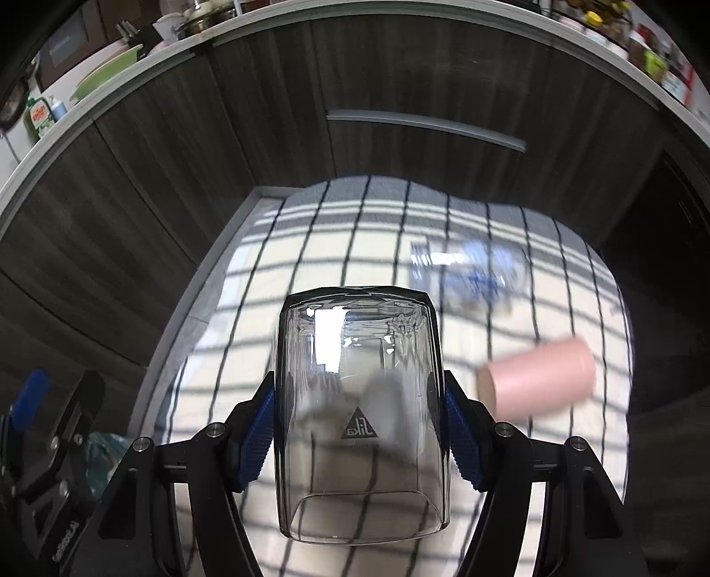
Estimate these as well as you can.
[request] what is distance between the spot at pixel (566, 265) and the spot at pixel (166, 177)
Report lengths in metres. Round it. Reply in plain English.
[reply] 0.96m or so.
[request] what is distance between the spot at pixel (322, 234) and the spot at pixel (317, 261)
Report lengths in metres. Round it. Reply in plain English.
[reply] 0.05m or so.
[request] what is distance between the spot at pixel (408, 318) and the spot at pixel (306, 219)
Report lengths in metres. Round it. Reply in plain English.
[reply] 0.31m or so.
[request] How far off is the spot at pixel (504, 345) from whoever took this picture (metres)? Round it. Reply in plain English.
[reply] Looks like 0.27m.
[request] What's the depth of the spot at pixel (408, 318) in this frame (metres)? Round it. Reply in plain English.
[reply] Approximately 0.10m.
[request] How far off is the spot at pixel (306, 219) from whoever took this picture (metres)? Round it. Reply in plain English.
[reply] Around 0.37m.
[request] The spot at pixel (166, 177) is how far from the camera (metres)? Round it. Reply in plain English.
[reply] Roughly 0.59m.
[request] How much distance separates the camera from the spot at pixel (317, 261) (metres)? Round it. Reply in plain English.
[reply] It's 0.33m away.
